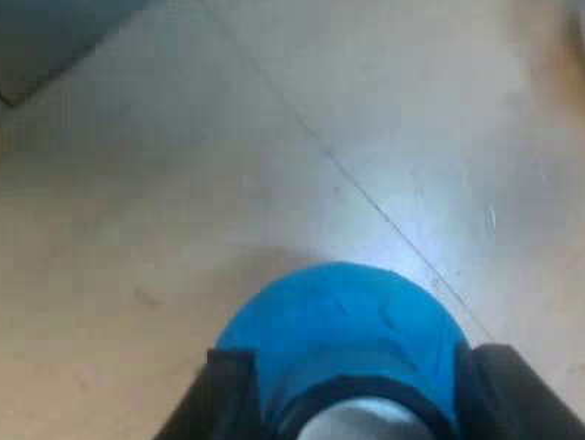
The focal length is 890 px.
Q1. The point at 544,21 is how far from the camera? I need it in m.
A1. About 0.206m

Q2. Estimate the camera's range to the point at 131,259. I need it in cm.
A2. About 19.3cm

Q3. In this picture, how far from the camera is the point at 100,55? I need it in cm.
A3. About 19.4cm

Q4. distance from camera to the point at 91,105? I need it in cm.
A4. About 19.3cm

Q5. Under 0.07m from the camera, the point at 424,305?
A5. No

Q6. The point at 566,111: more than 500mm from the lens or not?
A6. No

